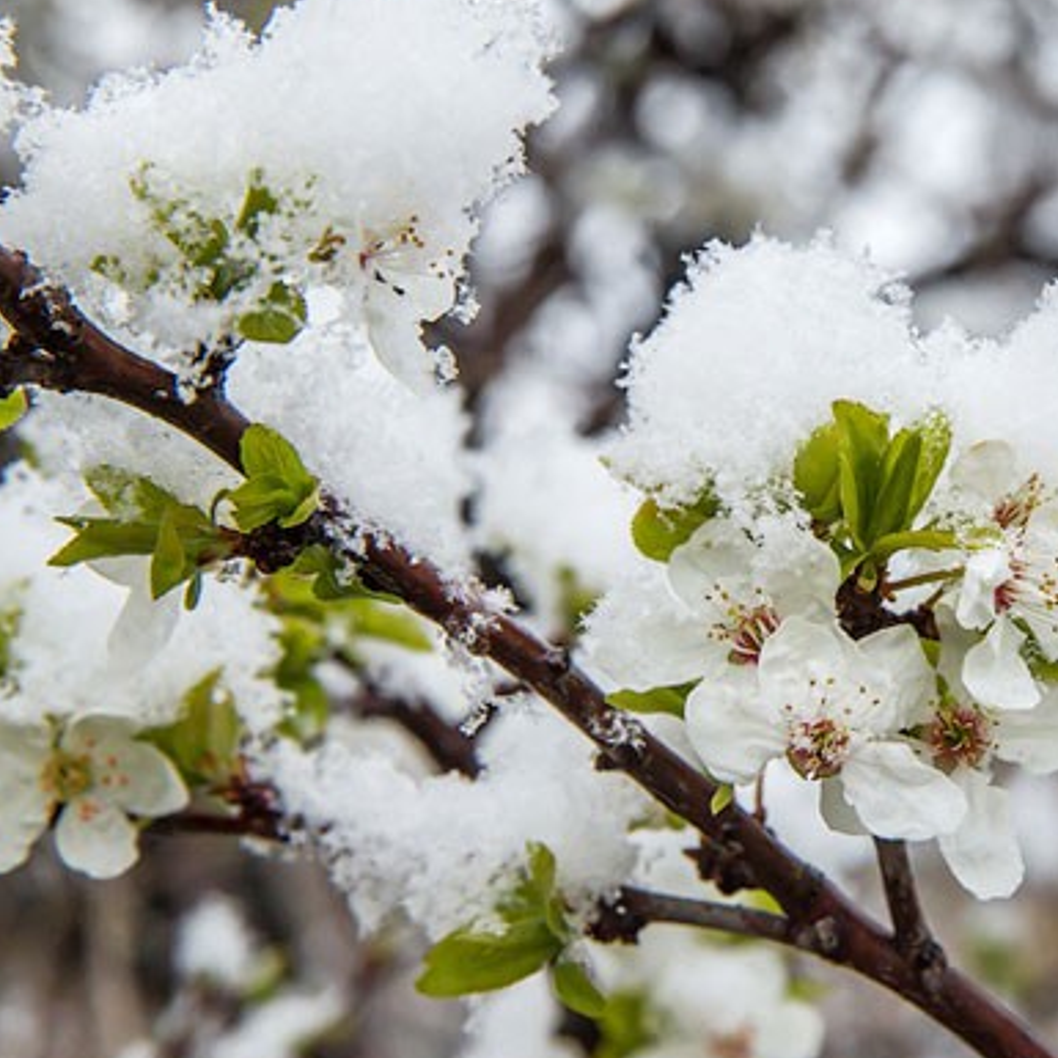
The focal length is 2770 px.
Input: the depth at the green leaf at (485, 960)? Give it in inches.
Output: about 10.8 in
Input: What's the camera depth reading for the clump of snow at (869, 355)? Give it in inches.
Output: about 10.1 in
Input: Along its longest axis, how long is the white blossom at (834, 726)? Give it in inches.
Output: about 1.0 in
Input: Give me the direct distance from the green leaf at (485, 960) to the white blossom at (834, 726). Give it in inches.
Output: about 2.1 in
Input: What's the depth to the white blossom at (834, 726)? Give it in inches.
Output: about 9.7 in
